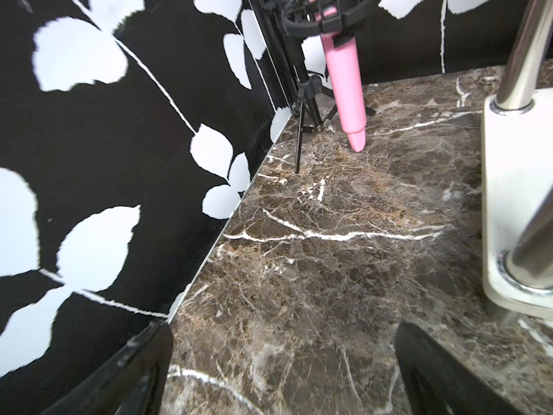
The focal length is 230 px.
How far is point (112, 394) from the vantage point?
6.8 centimetres

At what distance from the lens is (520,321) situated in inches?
6.96

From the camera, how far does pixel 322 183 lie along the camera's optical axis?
343 mm

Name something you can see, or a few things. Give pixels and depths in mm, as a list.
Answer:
- thin tripod (310, 104): 368 mm
- smooth pink microphone (346, 79): 257 mm

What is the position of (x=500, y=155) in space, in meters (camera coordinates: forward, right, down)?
(0.188, 0.186, -0.041)

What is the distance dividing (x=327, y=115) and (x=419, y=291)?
29.0 centimetres

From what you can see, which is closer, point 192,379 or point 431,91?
point 192,379

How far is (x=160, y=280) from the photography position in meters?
0.345

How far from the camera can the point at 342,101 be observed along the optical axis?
27.9cm

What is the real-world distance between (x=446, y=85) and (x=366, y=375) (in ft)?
1.302

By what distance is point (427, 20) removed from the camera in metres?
0.359

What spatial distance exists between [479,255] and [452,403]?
199 millimetres

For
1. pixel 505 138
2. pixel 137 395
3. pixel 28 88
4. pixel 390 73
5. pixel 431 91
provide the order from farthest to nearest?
1. pixel 390 73
2. pixel 431 91
3. pixel 28 88
4. pixel 505 138
5. pixel 137 395

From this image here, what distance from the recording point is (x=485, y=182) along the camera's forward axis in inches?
7.15

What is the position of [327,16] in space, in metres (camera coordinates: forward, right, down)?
(0.205, 0.046, -0.162)

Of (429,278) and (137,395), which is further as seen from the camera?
(429,278)

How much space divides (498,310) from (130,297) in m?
0.389

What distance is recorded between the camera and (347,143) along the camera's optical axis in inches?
14.58
